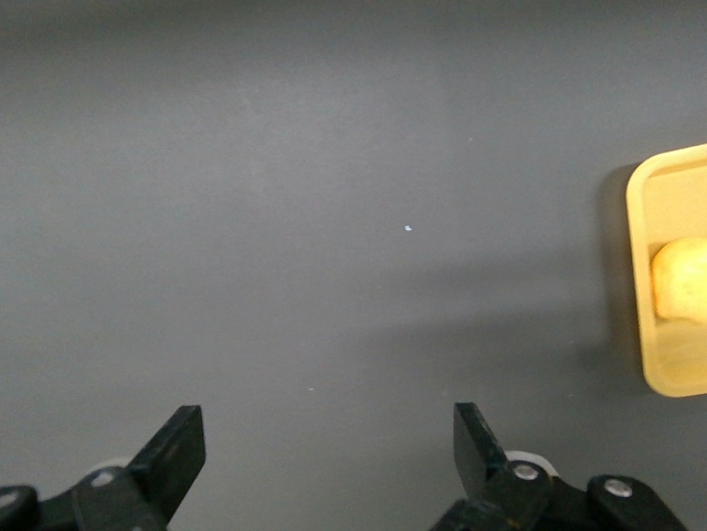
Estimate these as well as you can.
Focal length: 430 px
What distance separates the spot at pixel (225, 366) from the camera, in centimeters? 51.8 centimeters.
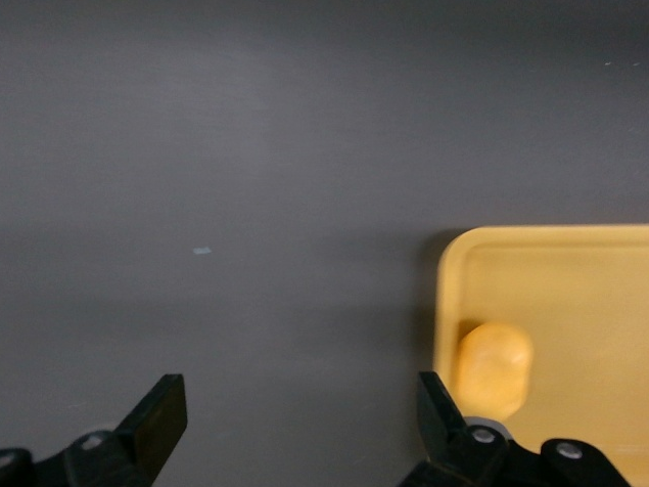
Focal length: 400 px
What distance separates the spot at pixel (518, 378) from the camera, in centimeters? 33.2 centimeters.
